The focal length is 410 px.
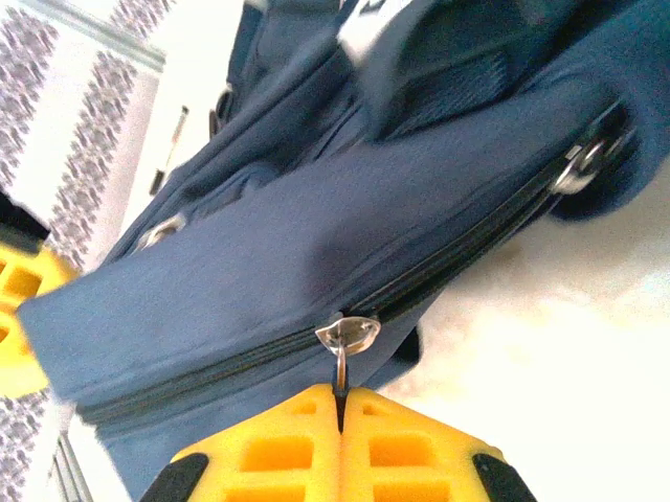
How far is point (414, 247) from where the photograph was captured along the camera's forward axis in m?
0.10

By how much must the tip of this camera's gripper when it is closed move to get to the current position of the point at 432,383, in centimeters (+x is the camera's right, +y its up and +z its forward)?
(4.8, -2.8, 11.1)

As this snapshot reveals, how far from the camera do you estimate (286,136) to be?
0.12 meters

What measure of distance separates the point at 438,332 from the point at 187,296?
0.14 metres

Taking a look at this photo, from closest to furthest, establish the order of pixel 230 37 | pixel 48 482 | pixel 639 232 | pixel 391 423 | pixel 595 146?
pixel 391 423 < pixel 595 146 < pixel 639 232 < pixel 230 37 < pixel 48 482

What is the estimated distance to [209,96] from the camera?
1.785 ft

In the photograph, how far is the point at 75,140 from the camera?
29.18 inches

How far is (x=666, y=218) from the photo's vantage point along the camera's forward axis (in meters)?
0.15

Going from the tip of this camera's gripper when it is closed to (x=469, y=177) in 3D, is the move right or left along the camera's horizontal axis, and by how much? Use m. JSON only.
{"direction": "right", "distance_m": 0.033}

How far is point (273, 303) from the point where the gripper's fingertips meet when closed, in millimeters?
30

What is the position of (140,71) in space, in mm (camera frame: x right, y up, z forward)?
(-383, 363, 804)

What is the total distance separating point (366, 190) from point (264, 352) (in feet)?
0.17

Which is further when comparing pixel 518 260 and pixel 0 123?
pixel 0 123

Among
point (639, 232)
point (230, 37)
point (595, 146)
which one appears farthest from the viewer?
point (230, 37)

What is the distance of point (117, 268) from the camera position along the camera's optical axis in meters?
0.11

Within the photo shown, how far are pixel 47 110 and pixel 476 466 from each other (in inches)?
34.79

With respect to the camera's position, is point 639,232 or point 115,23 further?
point 115,23

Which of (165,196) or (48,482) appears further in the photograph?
(48,482)

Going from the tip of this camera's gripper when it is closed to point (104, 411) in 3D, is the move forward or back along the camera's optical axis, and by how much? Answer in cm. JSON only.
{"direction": "forward", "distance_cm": 3.1}

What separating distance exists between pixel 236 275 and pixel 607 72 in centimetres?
10.8

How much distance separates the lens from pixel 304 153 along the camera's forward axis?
0.12 meters

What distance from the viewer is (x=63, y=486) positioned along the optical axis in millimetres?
650

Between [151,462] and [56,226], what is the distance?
74.4 cm

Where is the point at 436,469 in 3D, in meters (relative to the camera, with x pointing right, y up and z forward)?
(0.015, -0.032, 0.060)

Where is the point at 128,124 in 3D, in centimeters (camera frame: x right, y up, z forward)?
(-40.3, 25.4, 79.5)

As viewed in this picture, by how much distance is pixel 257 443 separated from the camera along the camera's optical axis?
0.07 m
